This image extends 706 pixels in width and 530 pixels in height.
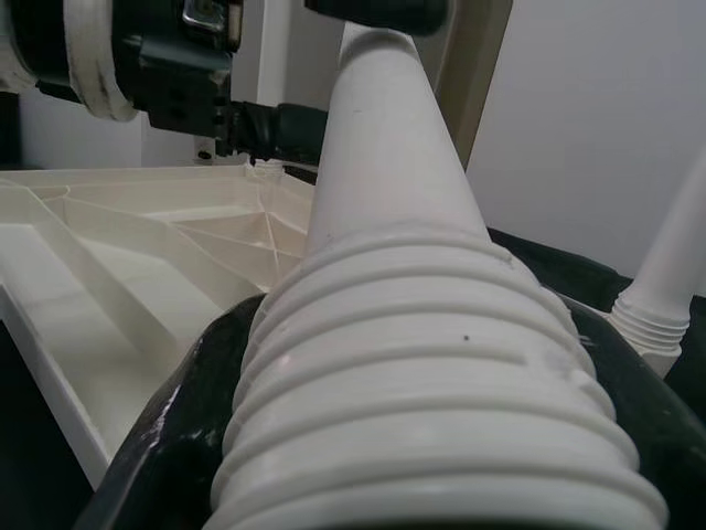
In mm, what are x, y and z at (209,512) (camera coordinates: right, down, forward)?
(-20, 36, 63)

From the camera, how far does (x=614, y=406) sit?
63 millimetres

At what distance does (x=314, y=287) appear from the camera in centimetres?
6.2

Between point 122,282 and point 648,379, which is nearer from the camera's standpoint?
point 648,379

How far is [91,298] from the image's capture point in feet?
0.899

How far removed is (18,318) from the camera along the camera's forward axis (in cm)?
22.3

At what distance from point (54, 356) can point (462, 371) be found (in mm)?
226

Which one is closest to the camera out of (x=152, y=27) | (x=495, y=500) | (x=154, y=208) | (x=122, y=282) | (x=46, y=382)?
(x=495, y=500)

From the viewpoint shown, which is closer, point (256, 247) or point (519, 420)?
point (519, 420)

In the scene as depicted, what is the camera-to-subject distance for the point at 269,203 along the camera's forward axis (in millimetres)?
496

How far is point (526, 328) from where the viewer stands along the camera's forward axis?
6.1 centimetres

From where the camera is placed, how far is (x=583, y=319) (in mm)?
73

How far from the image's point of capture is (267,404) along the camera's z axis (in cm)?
6.1

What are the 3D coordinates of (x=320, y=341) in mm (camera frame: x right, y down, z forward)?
(-4, 11, 61)

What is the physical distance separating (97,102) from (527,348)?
0.131 metres

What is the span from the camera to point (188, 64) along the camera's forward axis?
0.403ft

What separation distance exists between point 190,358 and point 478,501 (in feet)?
0.145

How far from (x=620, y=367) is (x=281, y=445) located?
0.050 m

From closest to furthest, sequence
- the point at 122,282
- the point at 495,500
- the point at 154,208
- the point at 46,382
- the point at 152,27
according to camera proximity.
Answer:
the point at 495,500
the point at 152,27
the point at 46,382
the point at 122,282
the point at 154,208

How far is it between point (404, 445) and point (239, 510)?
22 millimetres

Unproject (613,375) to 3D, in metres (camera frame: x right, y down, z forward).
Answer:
(0.038, 0.017, 0.065)

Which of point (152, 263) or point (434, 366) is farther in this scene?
point (152, 263)

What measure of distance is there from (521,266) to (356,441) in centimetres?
3.4
